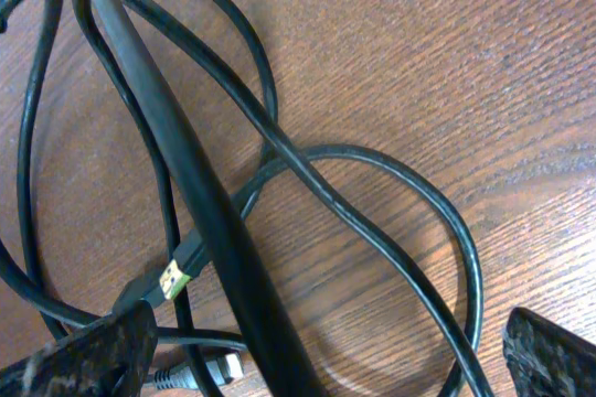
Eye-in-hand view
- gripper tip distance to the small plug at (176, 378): 12 cm
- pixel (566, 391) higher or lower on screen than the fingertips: lower
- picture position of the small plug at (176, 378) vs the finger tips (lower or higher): lower
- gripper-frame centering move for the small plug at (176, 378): left: 7 cm / down: 8 cm
